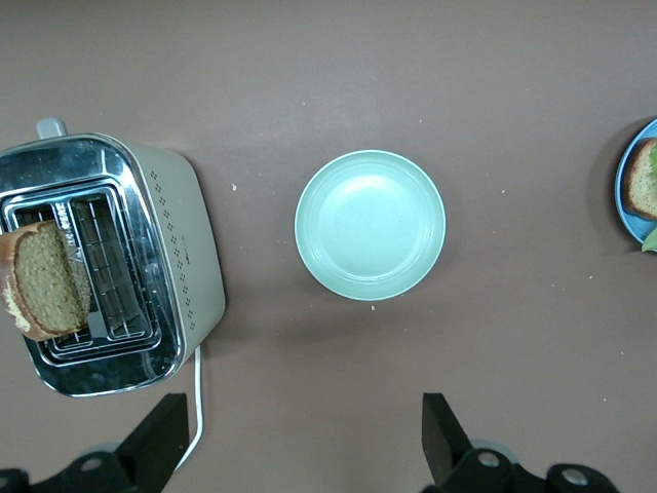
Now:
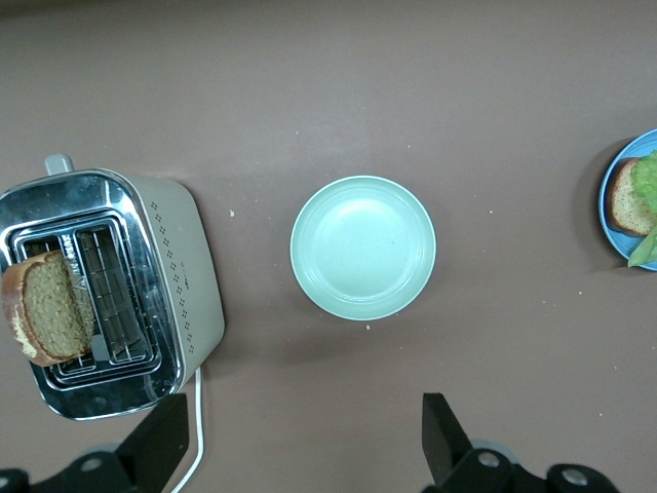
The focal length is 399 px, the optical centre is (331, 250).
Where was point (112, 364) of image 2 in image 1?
[109, 340]
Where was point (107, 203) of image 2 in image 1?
[103, 171]
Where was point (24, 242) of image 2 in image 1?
[15, 211]
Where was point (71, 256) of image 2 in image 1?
[65, 226]
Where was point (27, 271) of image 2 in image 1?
[18, 241]
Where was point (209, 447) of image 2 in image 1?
[209, 424]
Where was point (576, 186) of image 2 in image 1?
[592, 166]
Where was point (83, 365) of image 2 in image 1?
[80, 340]
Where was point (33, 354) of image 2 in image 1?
[26, 328]
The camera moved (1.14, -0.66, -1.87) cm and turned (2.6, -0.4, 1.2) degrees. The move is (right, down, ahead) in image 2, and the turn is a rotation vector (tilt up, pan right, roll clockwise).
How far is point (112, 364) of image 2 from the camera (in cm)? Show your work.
Match in image 1: (109, 340)
Lens distortion: small
Corrected for the turn = (109, 340) rotated by (-2.6, 0.4, -1.2) degrees = (112, 364)
Parallax in x = 112 - 112 = 0 px, too small to triangulate
Depth by eye ≈ 39.4 cm
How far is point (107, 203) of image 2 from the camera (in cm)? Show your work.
Match in image 1: (103, 171)
Lens distortion: small
Corrected for the turn = (103, 171) rotated by (-2.6, 0.4, -1.2) degrees = (107, 195)
Parallax in y = 195 - 203 = -8 px, too small to triangulate
Depth by eye ≈ 37.5 cm
